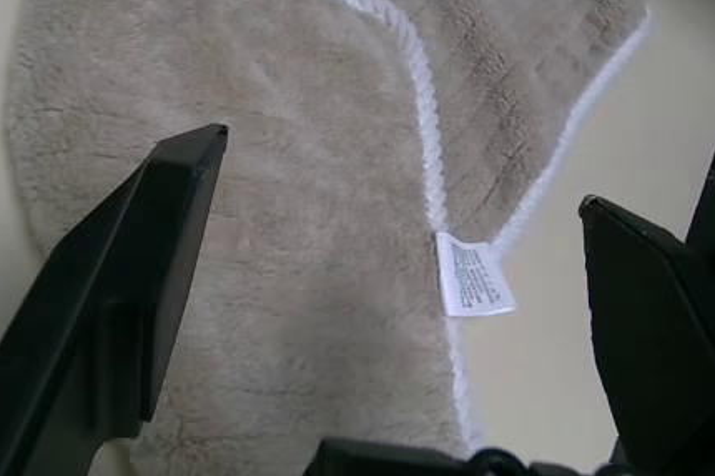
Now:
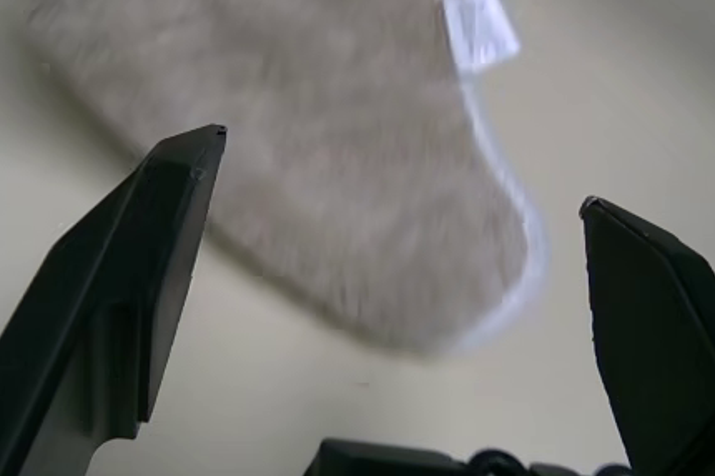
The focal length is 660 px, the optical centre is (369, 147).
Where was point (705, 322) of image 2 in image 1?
on the gripper
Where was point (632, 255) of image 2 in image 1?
on the gripper
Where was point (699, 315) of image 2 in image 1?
on the gripper
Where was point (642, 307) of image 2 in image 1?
on the gripper
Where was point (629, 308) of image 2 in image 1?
on the gripper
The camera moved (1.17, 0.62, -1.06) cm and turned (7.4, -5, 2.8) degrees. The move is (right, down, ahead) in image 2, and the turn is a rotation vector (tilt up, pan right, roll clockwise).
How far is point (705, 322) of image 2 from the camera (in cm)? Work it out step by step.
In image 1: it moves with the camera, so can't triangulate
Depth by eye: about 8.8 cm
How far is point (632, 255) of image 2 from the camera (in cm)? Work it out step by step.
In image 1: it moves with the camera, so can't triangulate
Depth by eye: about 10.7 cm
